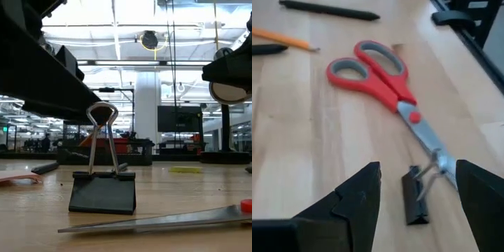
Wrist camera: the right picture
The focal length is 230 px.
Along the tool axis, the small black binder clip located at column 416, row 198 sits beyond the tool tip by 1 in.
